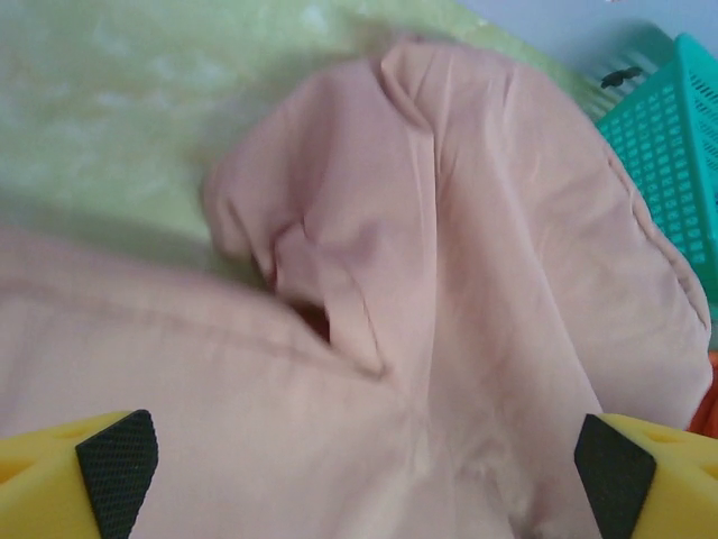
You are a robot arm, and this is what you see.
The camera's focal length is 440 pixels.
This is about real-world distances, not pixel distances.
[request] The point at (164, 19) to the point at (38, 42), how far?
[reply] 63 millimeters
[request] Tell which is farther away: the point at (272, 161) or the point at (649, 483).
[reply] the point at (272, 161)
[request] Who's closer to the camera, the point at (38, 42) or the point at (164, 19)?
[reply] the point at (38, 42)
